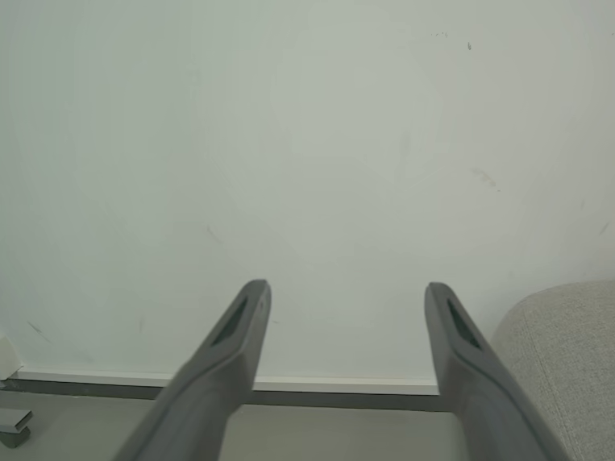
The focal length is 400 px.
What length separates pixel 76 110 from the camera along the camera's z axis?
614 mm

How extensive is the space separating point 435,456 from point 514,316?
0.310m

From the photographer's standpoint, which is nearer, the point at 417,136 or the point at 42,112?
the point at 417,136

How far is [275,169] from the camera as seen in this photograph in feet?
1.881

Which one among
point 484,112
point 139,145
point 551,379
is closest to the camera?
point 551,379

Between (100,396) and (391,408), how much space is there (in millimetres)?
609

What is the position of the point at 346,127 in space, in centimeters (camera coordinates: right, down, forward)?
(5.1, -13.7, 52.4)

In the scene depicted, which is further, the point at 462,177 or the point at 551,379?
the point at 462,177

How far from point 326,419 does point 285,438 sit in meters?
0.077

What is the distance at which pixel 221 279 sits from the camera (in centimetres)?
67.6

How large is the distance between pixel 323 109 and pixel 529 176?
11.22 inches

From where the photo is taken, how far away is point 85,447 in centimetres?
74.7

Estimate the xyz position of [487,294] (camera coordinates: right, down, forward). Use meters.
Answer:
(0.271, 0.098, 0.571)

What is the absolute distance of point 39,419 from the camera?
0.828 meters

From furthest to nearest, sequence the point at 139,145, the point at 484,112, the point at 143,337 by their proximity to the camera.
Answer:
the point at 143,337, the point at 139,145, the point at 484,112

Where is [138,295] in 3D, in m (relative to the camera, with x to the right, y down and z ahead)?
(-0.299, 0.116, 0.733)

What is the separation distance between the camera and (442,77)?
0.471 m

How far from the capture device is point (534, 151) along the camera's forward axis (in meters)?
0.475

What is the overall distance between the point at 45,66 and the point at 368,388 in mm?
716

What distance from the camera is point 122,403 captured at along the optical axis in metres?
0.838

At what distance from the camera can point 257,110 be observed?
1.791 feet

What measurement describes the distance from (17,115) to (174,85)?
0.280 m

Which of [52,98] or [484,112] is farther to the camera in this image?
[52,98]
